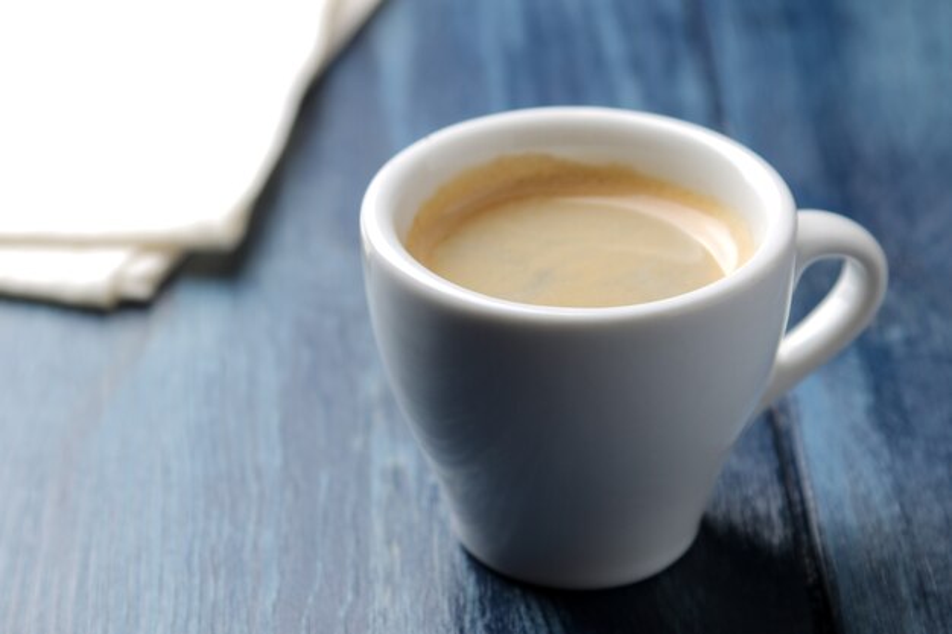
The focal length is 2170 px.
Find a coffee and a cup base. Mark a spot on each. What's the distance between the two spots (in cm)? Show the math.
Coffee: pixel (574, 233), depth ≈ 36.0 cm
Cup base: pixel (590, 576), depth ≈ 34.6 cm
Gap in the image plane ≈ 5.6 cm
Depth gap = 36.0 - 34.6 = 1.4 cm
Total distance = √(gap in the image plane² + depth gap²) = √(5.6² + 1.4²) = 5.8 cm
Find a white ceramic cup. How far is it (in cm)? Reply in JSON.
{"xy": [598, 377], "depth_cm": 31.3}
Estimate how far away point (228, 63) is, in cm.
50.2
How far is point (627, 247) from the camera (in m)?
0.35
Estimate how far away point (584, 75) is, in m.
0.50
